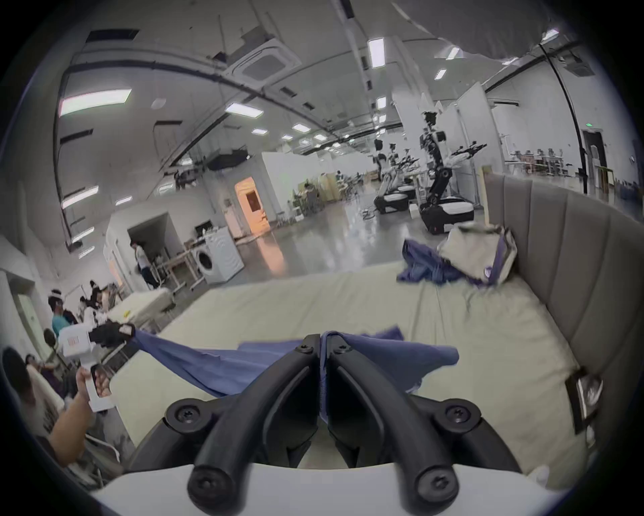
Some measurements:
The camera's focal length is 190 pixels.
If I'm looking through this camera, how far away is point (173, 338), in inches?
Approx. 32.9 in.
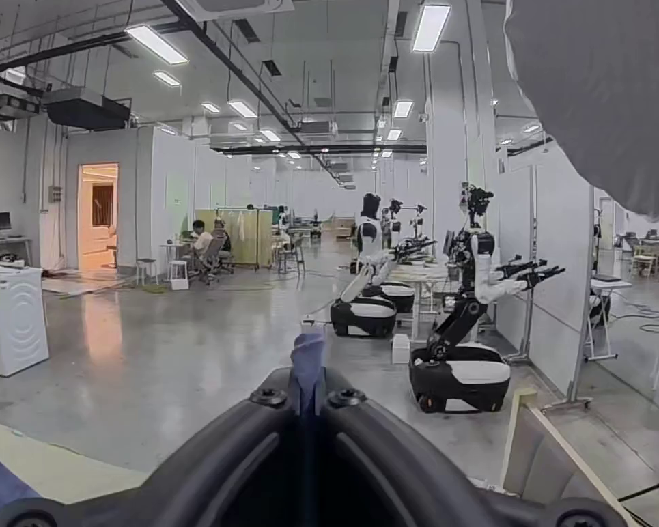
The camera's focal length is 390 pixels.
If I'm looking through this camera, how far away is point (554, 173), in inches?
Approx. 103.5 in.
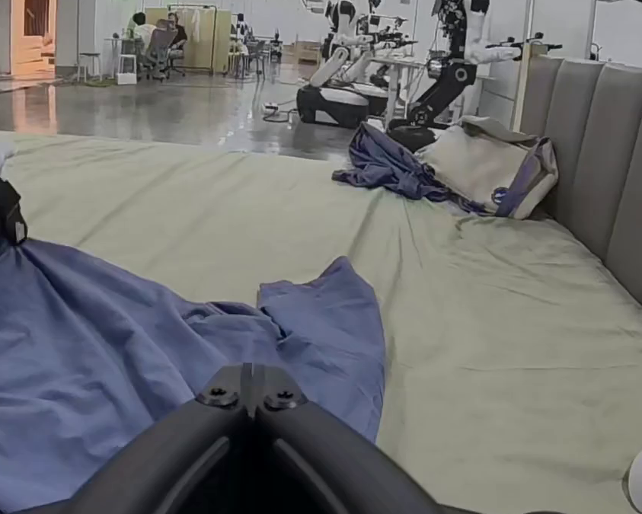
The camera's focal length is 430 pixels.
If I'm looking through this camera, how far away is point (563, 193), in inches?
Approx. 32.7 in.
